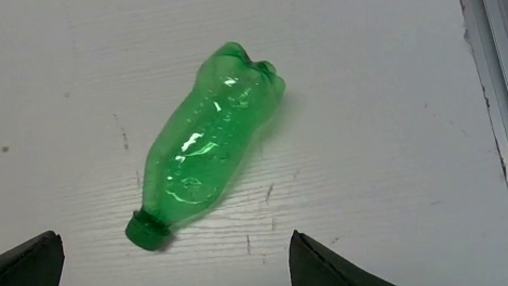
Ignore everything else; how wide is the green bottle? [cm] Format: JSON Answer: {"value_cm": 6.1}
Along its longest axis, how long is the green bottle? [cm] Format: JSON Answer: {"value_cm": 15.3}
